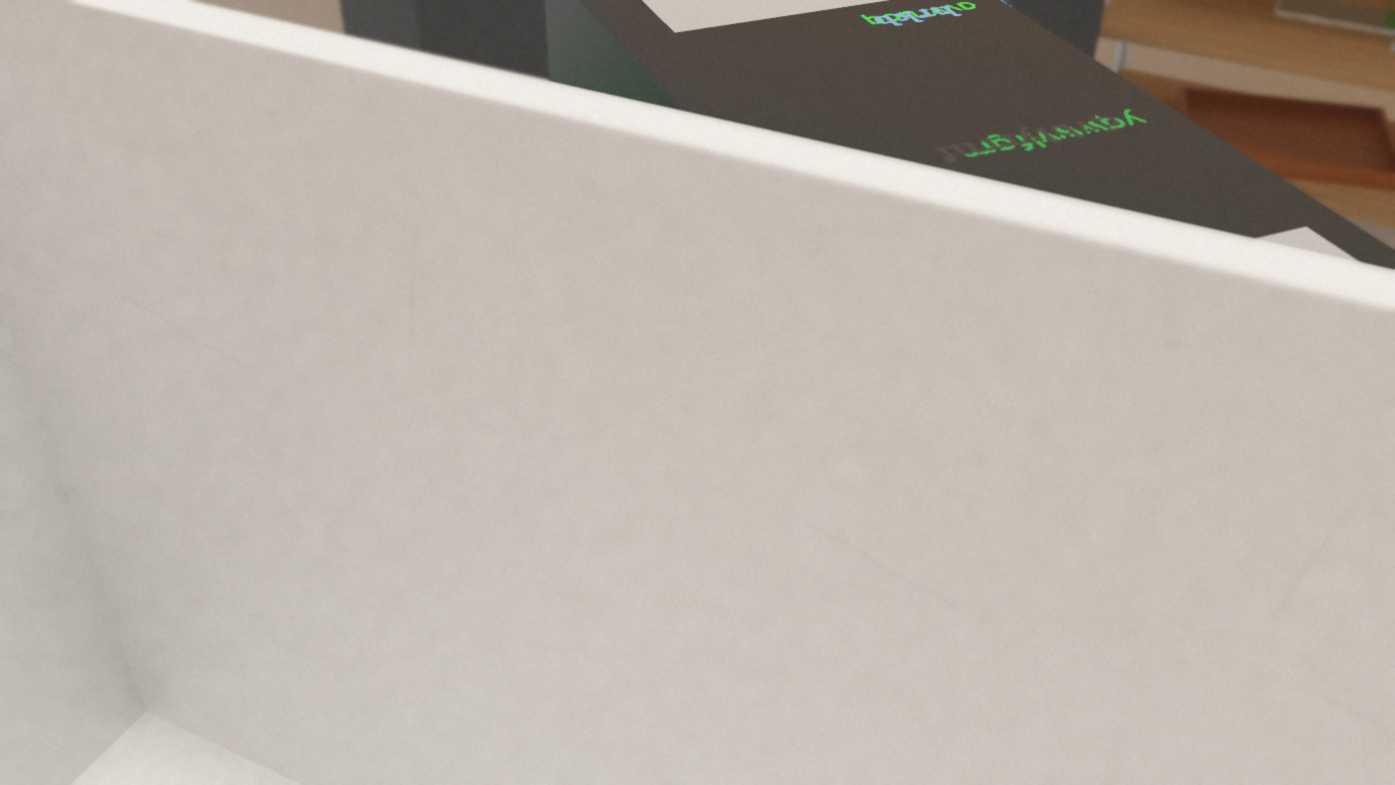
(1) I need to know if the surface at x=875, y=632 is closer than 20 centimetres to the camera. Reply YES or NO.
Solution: YES
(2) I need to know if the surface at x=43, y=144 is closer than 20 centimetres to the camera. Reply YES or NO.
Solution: YES
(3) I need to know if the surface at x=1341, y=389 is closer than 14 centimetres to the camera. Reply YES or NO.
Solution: YES
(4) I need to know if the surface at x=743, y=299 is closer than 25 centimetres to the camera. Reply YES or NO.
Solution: YES
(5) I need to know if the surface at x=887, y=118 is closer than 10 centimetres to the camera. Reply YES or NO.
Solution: NO
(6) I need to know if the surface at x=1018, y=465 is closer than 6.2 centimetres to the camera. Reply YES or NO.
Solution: NO
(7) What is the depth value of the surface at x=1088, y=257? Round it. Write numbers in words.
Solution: Ten centimetres
